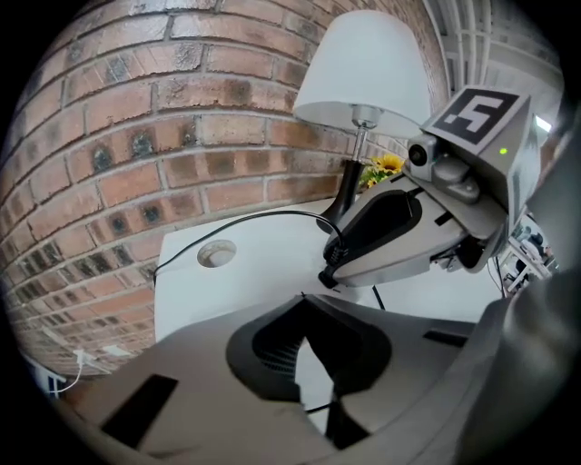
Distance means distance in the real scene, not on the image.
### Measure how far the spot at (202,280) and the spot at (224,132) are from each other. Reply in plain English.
21.9 centimeters

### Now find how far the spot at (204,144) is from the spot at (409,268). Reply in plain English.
Best guess: 28.4 centimeters.

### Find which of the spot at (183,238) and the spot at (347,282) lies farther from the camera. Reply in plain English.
The spot at (183,238).

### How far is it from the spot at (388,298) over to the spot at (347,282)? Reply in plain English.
9.7 centimeters

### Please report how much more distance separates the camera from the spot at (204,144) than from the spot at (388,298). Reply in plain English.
The gap is 2.5 centimeters.

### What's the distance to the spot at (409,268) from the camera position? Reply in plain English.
Roughly 7.2 centimeters from the viewpoint.

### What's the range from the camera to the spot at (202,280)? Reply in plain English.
Estimated at 13.9 centimeters.

